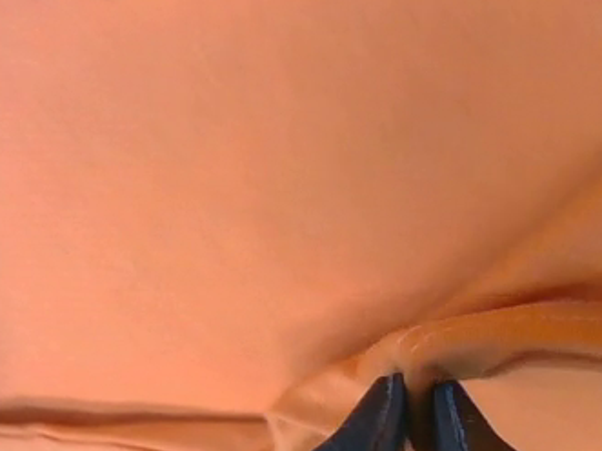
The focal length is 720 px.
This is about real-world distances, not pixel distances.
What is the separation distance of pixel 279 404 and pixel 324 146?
8.1cm

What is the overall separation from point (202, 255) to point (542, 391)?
0.295ft

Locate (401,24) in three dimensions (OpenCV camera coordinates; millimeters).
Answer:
(19, -36, 134)

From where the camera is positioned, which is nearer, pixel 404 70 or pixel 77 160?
pixel 404 70

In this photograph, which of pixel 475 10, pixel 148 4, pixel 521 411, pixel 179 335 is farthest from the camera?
pixel 179 335

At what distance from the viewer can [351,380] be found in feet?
0.592

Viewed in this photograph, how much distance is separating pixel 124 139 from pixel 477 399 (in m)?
0.104

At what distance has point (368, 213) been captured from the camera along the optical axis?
157mm

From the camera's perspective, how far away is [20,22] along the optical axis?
6.51 inches

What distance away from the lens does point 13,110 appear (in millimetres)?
179

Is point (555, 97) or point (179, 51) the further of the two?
point (179, 51)

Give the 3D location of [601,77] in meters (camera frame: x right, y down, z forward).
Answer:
(0.053, -0.027, 0.123)

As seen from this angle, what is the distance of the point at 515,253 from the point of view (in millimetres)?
148

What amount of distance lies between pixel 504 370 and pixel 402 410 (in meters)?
0.028

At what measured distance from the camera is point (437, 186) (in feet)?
0.483

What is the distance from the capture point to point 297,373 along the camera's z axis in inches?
7.56

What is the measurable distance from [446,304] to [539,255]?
0.026 metres

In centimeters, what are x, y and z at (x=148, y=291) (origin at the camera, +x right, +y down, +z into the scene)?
(-3.9, 1.8, 19.6)

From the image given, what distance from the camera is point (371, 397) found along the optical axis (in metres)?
0.135

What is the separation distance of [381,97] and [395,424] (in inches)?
2.57

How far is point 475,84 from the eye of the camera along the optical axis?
0.438 feet

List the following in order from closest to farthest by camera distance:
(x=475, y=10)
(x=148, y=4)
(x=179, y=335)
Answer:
(x=475, y=10) < (x=148, y=4) < (x=179, y=335)

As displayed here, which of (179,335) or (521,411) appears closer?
(521,411)
